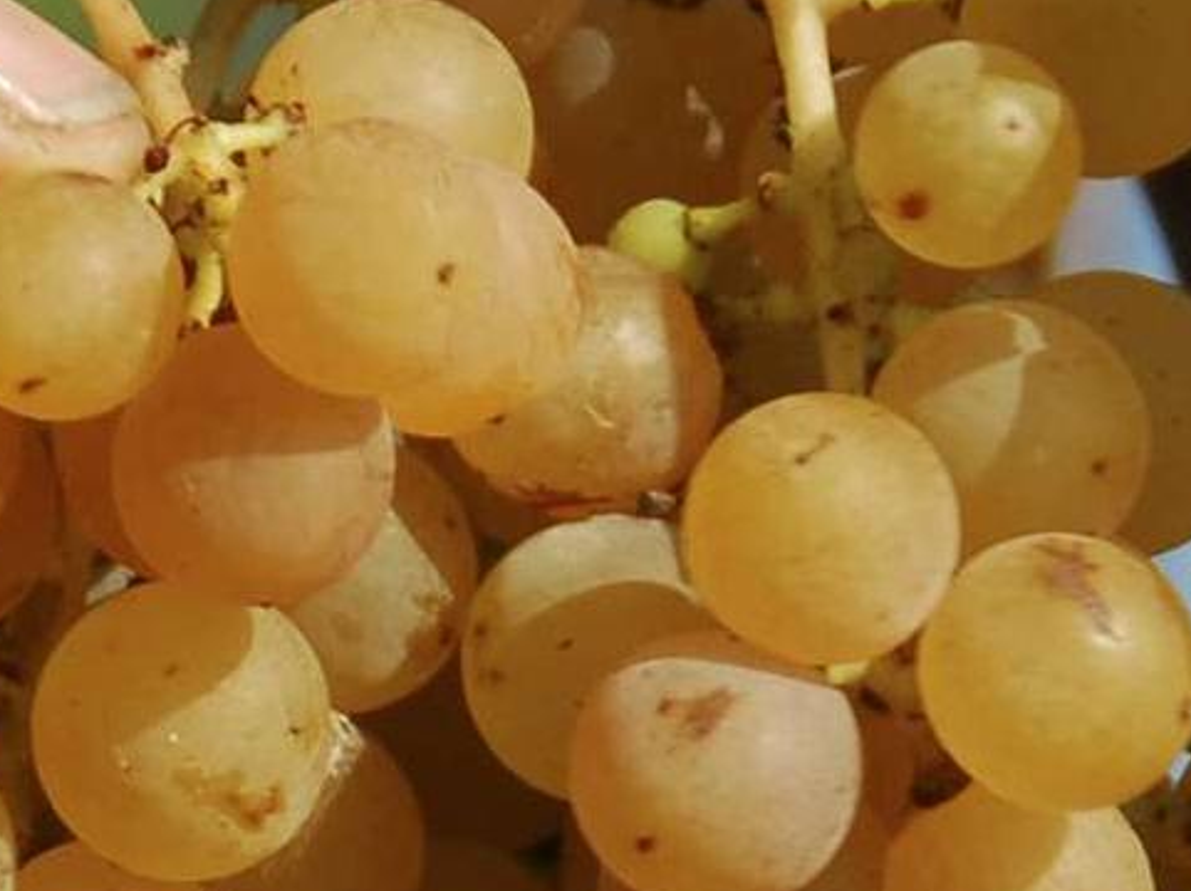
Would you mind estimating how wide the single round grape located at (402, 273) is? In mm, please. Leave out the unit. 17
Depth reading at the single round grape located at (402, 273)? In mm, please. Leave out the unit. 271
